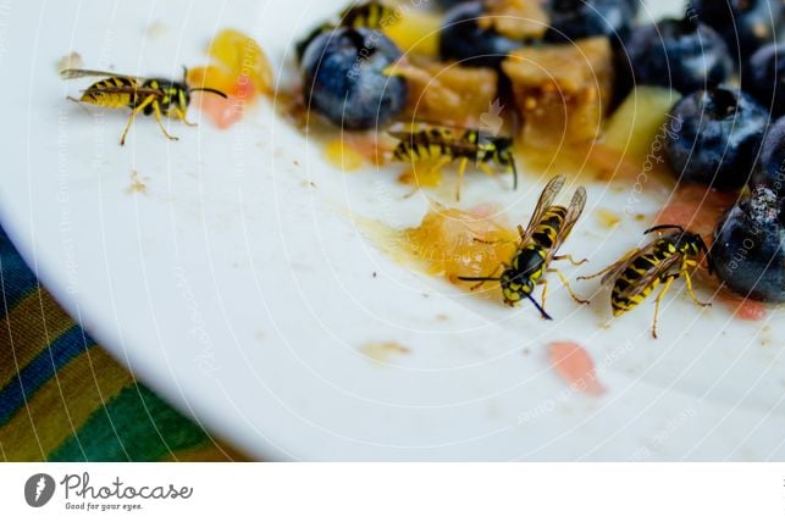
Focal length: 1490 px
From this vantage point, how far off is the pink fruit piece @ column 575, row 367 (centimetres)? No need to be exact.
16 cm
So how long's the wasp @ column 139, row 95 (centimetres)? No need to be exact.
2 cm
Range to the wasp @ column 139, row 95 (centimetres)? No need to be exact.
17 cm
